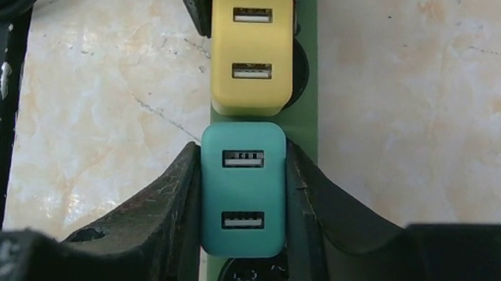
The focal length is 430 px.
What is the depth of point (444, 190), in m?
0.220
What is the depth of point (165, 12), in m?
0.222
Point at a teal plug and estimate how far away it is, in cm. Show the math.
Pixel: (244, 146)
Opposite edges: (243, 122), (243, 257)
Apparent size = 257 - 122 = 135 px
Physical size: about 3.9 cm
Depth = focal length * physical size / apparent size = 430 * 3.9 / 135 = 12.4 cm
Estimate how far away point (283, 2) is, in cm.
13.5
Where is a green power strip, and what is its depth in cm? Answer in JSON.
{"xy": [296, 120], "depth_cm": 17.0}
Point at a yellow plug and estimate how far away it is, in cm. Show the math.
Pixel: (250, 5)
Opposite edges: (211, 48), (291, 50)
Apparent size = sqrt((291 - 211)^2 + (50 - 48)^2) = 80 px
Physical size: about 2.5 cm
Depth = focal length * physical size / apparent size = 430 * 2.5 / 80 = 13.4 cm
